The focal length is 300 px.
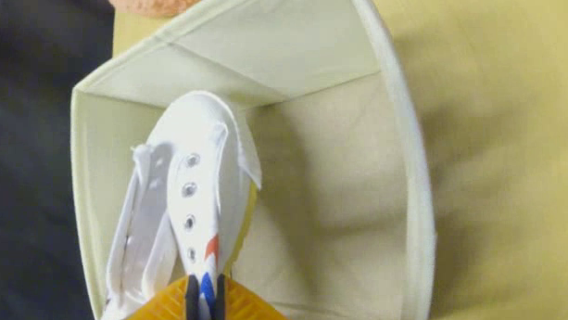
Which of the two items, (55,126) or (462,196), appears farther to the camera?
(55,126)

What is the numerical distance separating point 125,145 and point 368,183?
0.195 meters

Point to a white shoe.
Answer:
[188,192]

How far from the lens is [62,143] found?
0.460 metres

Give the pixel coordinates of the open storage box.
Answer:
(404, 192)

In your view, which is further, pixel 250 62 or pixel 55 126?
pixel 55 126

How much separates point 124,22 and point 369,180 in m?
0.486

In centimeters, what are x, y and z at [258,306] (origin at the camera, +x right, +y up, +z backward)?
(-0.7, -6.9, -11.1)

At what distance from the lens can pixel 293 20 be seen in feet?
0.450

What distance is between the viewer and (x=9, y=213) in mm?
360

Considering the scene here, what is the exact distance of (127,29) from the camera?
0.424 metres

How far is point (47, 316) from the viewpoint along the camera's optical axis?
375 millimetres

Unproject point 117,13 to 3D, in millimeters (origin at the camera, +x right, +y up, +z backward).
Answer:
(-291, 324, -444)

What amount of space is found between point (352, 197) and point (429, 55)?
0.519 ft

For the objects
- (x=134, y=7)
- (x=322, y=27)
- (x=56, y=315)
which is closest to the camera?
(x=322, y=27)

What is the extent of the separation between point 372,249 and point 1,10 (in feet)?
2.423

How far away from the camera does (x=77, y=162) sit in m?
0.166

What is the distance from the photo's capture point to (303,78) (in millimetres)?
224

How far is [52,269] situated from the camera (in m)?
0.412
